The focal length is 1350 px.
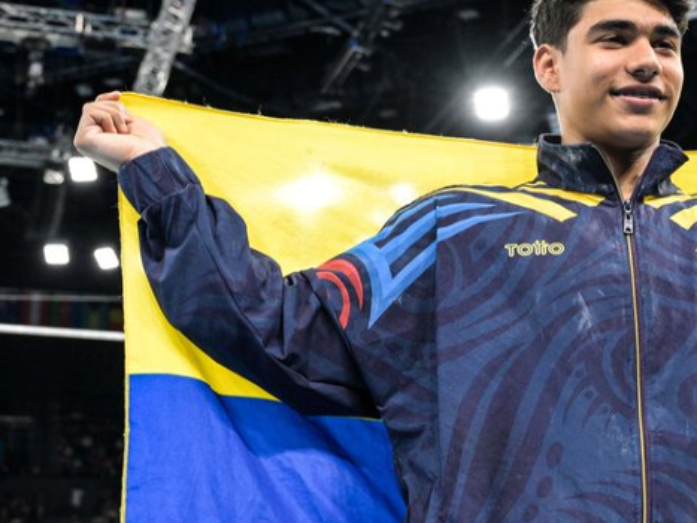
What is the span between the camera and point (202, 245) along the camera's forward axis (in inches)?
83.9

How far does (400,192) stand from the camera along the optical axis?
9.05ft

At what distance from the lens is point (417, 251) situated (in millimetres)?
2104

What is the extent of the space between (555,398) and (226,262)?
0.58m

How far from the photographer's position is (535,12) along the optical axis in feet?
7.50

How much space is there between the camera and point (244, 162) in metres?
2.69

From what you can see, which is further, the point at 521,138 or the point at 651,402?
the point at 521,138

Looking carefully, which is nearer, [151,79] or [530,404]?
[530,404]

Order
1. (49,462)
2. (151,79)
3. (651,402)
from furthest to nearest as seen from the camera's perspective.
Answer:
(49,462)
(151,79)
(651,402)

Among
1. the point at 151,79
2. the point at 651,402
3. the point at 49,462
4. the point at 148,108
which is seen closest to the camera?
the point at 651,402

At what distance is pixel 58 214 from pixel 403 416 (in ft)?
61.6

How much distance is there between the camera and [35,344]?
30244 mm

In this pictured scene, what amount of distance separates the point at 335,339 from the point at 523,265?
1.09ft

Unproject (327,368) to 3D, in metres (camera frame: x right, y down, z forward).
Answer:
(-0.03, 0.17, 2.14)

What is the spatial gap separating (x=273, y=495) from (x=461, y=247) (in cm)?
67

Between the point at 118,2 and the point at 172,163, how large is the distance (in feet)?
52.4

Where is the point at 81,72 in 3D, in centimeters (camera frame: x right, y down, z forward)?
(-338, -240, 1808)

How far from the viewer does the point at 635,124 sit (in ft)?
6.82

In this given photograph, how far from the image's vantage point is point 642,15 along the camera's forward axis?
2113mm

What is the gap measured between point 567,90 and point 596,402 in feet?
1.90

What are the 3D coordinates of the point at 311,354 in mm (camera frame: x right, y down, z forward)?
(-56, 146, 2128)

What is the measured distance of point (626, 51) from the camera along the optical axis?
2.10 meters

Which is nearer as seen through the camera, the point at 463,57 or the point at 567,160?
the point at 567,160
